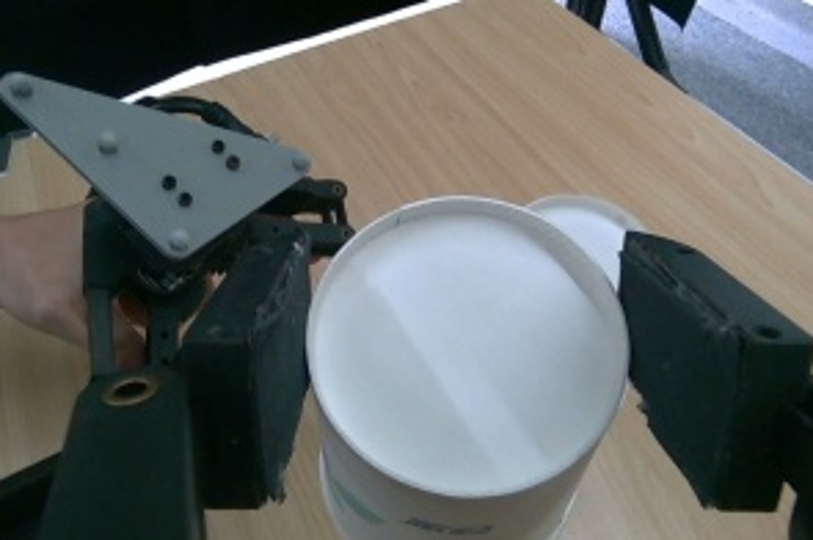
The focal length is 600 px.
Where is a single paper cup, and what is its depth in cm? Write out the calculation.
Pixel: (464, 367)
Endpoints: (312, 382), (623, 387)
Apparent size = sqrt((623 - 312)**2 + (387 - 382)**2) = 311 px
Physical size ~ 4.5 cm
Depth = focal length * physical size / apparent size = 600 * 4.5 / 311 = 8.7 cm
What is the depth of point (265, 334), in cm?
7.4
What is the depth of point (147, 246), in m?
0.218
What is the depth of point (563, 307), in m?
0.094
